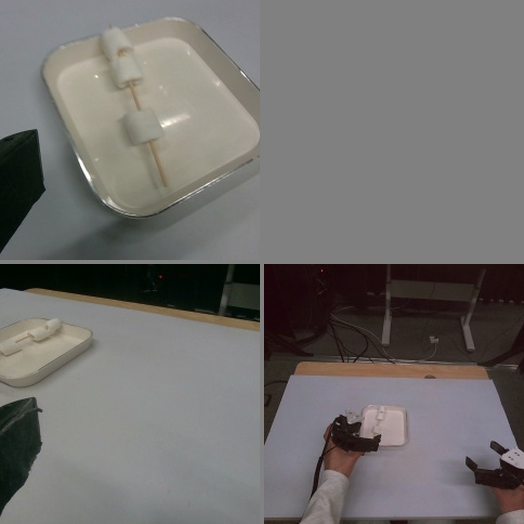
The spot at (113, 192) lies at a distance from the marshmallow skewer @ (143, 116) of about 56 mm.
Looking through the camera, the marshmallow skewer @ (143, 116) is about 166 mm away.
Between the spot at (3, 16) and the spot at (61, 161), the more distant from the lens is the spot at (3, 16).
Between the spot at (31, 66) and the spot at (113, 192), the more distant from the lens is the spot at (31, 66).
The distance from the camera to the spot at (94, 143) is 170 mm.
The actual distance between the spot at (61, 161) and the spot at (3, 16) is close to 166 mm.
